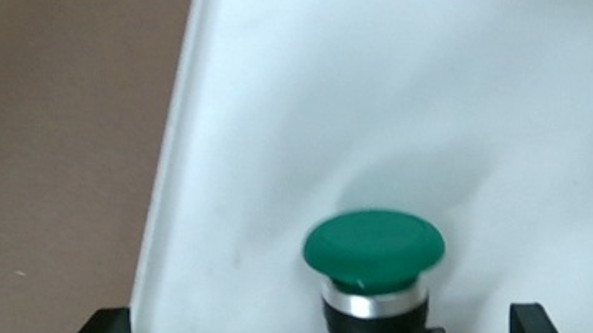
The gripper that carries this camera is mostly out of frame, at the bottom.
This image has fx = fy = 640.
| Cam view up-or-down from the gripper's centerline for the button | up |
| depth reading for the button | 173 mm |
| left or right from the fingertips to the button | right |
